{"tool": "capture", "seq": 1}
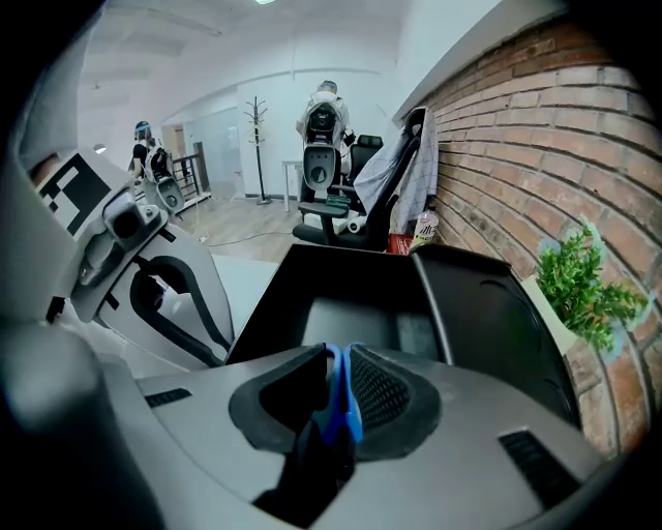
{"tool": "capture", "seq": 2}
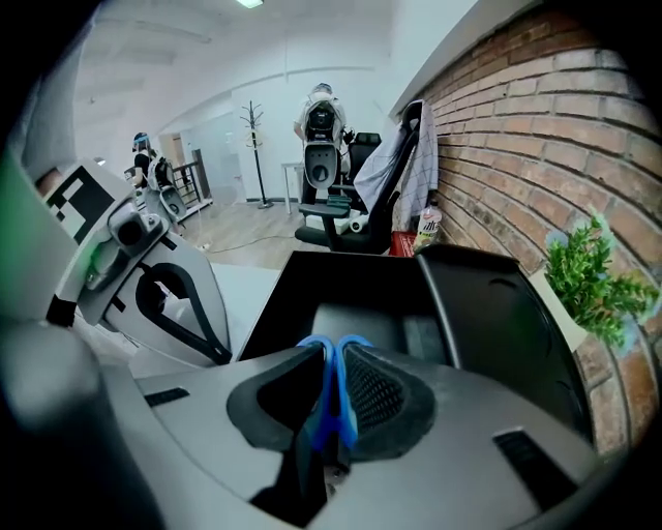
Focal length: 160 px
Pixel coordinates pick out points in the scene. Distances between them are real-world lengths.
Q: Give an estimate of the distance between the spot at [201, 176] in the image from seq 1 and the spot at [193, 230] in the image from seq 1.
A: about 66.6 inches
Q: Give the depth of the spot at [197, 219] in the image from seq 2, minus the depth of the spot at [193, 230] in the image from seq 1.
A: 18.8 inches
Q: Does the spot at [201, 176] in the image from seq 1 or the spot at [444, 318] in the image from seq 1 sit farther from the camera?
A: the spot at [201, 176] in the image from seq 1
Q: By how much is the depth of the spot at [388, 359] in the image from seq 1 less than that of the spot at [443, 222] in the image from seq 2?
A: 20.9 inches
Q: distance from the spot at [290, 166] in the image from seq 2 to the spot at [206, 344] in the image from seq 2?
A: about 88.0 inches
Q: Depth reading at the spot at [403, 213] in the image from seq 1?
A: about 29.5 inches
